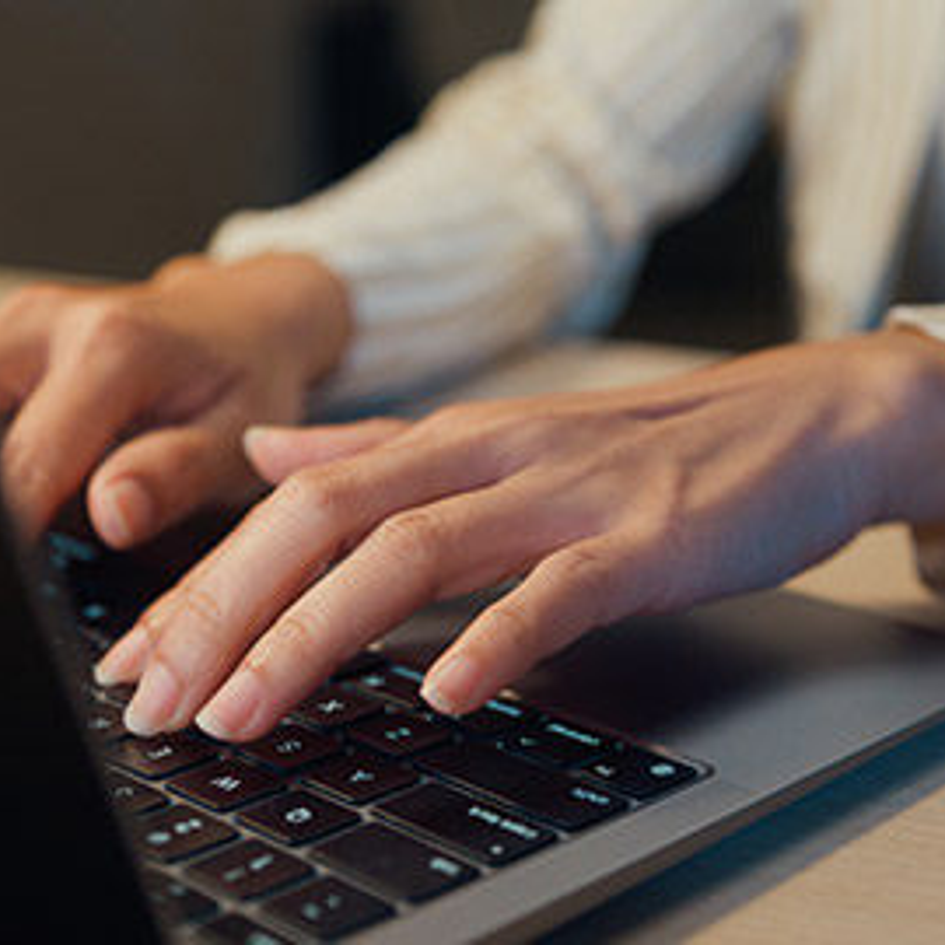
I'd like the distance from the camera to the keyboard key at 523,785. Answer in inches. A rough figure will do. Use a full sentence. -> The photo places the keyboard key at 523,785 at a depth of 14 inches.
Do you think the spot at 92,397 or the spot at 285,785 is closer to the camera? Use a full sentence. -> Of the two, the spot at 92,397 and the spot at 285,785, the one nearest the camera is the spot at 285,785.
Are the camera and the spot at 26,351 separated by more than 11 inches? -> Yes.
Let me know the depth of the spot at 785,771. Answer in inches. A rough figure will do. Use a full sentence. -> Seen from the camera, the spot at 785,771 lies at a depth of 15 inches.
